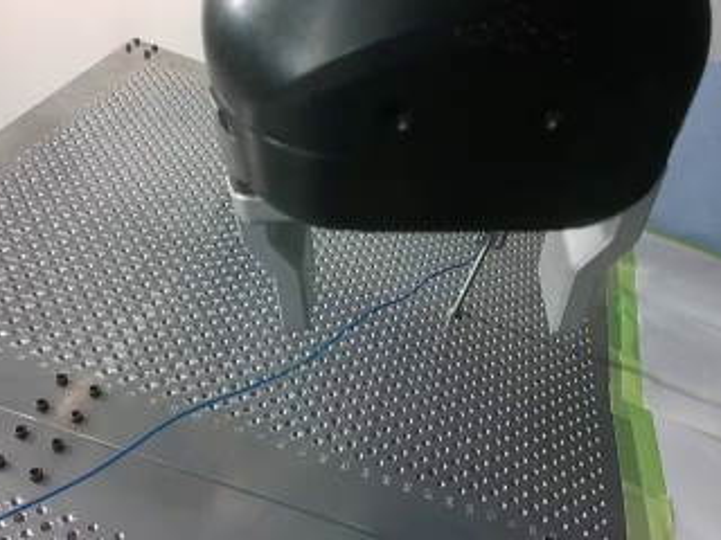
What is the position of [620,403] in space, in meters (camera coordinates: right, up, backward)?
(0.296, -0.152, -0.769)

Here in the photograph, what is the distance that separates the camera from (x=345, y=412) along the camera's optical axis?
0.654m

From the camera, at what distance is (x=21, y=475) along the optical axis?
0.525 meters

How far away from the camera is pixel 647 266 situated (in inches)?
40.35

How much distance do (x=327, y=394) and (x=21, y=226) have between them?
37.1cm

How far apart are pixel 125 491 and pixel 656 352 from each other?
0.658m

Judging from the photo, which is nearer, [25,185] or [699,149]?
[25,185]

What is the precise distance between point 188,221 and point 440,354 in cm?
33.3

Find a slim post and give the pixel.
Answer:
(474, 275)

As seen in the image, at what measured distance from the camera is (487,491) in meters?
0.628

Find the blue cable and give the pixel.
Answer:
(257, 385)

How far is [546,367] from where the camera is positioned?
0.782m

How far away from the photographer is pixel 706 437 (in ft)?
2.516

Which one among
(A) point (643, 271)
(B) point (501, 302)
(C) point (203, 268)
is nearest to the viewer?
(C) point (203, 268)

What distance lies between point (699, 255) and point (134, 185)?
2.839ft

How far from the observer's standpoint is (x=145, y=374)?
62.8cm

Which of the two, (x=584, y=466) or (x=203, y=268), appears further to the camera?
(x=203, y=268)

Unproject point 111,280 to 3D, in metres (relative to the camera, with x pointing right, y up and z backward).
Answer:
(-0.254, -0.011, -0.708)

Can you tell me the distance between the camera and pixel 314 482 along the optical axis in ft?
1.926
